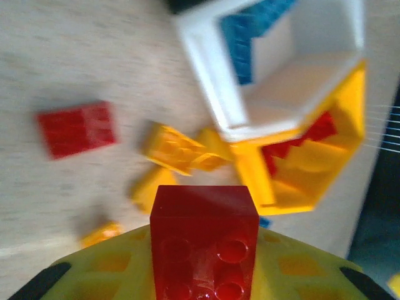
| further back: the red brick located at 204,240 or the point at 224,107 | point at 224,107 |
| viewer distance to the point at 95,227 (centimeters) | 21.1 |
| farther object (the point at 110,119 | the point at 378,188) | point at 378,188 |
